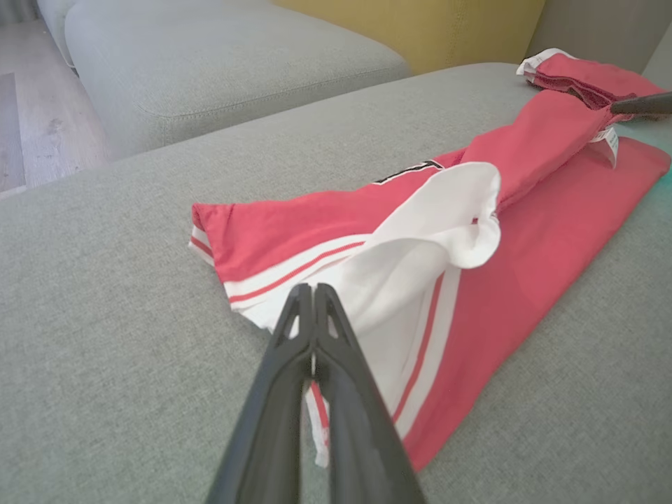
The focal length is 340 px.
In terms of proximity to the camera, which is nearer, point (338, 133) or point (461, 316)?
point (461, 316)

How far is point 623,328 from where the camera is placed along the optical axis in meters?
0.215

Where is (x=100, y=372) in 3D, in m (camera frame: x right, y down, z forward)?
(-0.120, 0.061, 0.161)

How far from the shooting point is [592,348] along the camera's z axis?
202 millimetres

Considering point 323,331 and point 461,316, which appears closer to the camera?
point 323,331

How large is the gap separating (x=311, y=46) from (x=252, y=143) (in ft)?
1.396

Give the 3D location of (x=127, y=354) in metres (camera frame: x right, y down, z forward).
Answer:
(-0.109, 0.054, 0.168)

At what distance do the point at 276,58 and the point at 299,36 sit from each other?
13.8 cm

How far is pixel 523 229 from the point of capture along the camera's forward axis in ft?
0.816

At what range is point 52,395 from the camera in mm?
151

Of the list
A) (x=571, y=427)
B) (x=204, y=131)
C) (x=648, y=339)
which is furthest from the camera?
(x=204, y=131)

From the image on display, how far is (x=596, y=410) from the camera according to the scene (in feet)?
0.589

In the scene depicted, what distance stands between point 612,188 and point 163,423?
374 mm

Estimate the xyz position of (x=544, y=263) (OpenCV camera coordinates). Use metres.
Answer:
(0.137, 0.008, 0.231)

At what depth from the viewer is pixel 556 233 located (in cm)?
25.3

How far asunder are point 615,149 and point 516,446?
0.990 feet

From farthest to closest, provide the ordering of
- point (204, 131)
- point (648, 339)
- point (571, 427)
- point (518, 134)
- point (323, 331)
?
point (204, 131), point (518, 134), point (648, 339), point (571, 427), point (323, 331)

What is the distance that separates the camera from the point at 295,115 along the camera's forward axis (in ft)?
1.300

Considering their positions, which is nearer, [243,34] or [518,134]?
[518,134]

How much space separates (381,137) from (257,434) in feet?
1.064

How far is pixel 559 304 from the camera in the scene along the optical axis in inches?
8.60

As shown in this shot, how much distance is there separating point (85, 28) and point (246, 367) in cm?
109.2

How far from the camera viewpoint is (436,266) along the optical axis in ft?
0.439
